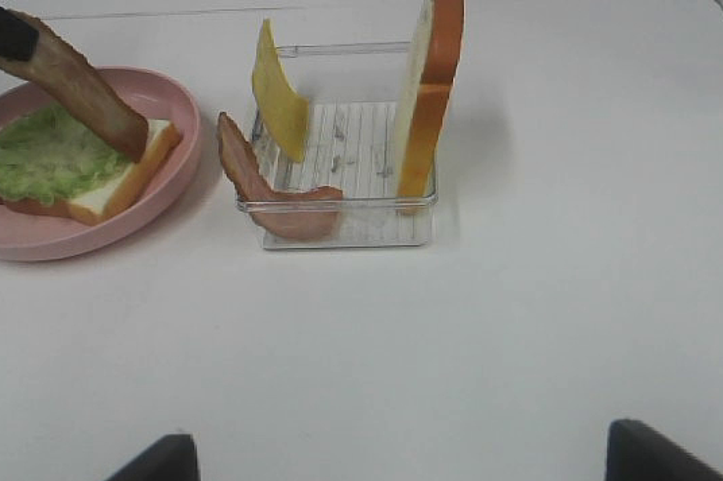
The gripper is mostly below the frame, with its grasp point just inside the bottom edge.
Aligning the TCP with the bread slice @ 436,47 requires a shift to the right.
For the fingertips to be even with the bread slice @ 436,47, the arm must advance 33.3 cm.
